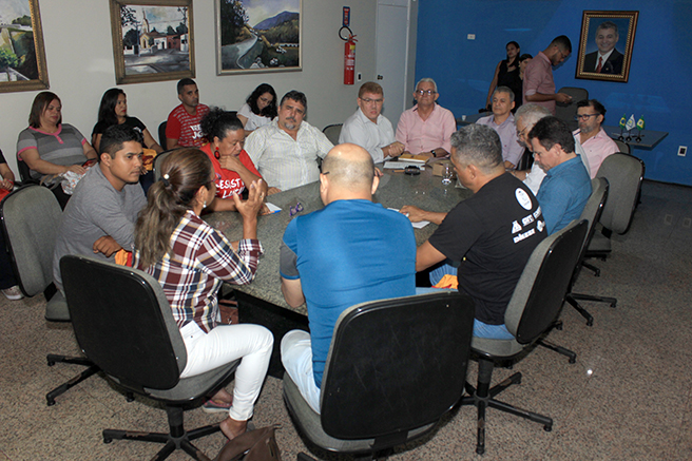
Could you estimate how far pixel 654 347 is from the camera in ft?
9.96

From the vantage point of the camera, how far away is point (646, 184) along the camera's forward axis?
6645 millimetres

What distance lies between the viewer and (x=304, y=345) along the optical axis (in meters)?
1.85

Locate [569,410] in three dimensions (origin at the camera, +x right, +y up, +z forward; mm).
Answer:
(1093, -884, 2502)

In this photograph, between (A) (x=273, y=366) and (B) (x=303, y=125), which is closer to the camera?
(A) (x=273, y=366)

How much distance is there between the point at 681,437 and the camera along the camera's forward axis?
2338 millimetres

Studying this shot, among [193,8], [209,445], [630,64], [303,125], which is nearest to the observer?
[209,445]

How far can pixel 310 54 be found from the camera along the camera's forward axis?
6.68m

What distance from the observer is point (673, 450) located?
88.8 inches

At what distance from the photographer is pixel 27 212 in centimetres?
223

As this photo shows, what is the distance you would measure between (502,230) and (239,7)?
474 cm

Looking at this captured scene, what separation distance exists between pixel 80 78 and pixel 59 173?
102 centimetres

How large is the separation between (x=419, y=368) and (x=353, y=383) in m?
0.20

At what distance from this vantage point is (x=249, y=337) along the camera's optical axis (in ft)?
6.42

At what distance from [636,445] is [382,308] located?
5.57 feet

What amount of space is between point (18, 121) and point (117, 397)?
9.35 ft

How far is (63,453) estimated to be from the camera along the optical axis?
7.11ft

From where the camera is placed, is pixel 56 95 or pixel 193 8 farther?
pixel 193 8

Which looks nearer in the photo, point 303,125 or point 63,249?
point 63,249

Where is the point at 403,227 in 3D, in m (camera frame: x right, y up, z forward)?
(0.18, 0.01, 1.61)

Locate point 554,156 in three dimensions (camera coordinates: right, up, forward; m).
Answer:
(1.08, 0.38, 2.65)

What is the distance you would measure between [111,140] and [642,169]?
3.03 meters

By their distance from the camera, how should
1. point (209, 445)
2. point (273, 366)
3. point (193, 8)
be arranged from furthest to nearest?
1. point (193, 8)
2. point (273, 366)
3. point (209, 445)
